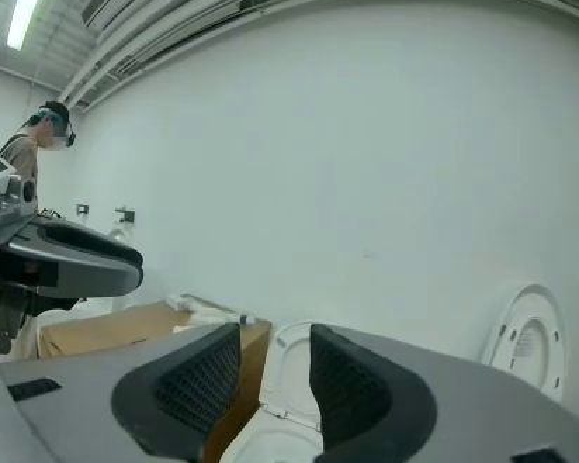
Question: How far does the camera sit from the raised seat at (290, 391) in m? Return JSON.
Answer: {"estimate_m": 0.720}

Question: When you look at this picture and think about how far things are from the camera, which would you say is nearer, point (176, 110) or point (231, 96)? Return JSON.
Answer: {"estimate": "point (231, 96)"}

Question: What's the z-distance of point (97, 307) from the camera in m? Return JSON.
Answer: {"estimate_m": 1.089}

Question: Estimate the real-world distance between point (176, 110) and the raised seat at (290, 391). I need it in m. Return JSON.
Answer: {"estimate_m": 1.893}

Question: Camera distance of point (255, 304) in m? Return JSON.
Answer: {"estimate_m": 1.055}

